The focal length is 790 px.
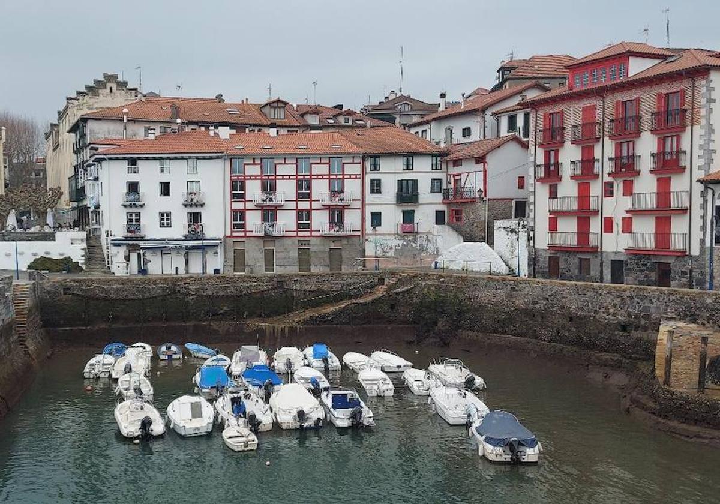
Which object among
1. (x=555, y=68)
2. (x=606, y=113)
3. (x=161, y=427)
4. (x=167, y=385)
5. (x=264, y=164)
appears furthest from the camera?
(x=555, y=68)

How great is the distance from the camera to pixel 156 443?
3344 centimetres

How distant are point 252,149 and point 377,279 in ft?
54.7

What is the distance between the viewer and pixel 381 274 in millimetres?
58656

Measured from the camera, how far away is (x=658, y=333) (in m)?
40.6

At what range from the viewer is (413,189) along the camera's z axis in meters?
67.1

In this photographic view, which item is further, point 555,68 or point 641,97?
point 555,68

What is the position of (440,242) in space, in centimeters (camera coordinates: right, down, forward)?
(683, -79, 6694)

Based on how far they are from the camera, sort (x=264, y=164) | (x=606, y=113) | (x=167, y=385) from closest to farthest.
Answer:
(x=167, y=385)
(x=606, y=113)
(x=264, y=164)

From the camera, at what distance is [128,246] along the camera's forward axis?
64125 millimetres

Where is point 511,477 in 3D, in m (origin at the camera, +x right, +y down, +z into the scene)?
(5.71, 8.49, 29.77)

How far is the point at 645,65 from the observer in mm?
51094

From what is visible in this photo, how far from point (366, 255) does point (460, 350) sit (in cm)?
1756

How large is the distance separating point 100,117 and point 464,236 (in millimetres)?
37481

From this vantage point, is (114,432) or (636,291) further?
(636,291)

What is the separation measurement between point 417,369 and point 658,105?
21779 mm

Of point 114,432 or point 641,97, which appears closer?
point 114,432

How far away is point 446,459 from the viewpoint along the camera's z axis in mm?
31656

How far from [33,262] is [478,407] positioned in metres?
41.9

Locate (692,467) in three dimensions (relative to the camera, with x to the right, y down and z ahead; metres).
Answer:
(12.73, 8.23, 30.23)

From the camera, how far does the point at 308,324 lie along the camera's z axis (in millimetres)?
55344

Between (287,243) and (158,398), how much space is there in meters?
27.0

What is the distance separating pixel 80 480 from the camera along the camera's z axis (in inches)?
1161
